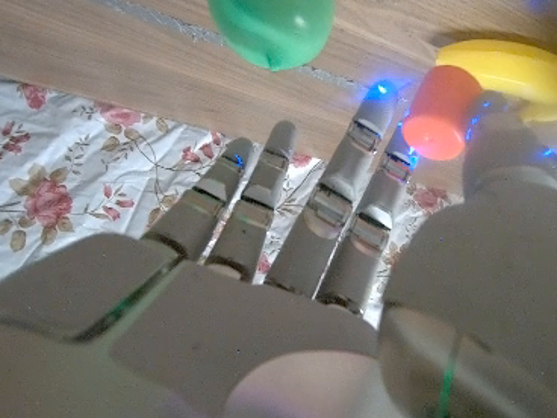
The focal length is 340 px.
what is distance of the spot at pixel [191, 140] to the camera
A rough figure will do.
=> 0.57 metres
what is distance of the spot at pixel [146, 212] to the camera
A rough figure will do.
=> 0.54 metres
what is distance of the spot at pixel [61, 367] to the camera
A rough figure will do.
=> 0.06 metres
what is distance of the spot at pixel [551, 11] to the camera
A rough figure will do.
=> 0.21 metres
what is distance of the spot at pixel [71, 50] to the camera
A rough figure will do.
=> 0.39 metres
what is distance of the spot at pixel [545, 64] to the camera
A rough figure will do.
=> 0.24 metres
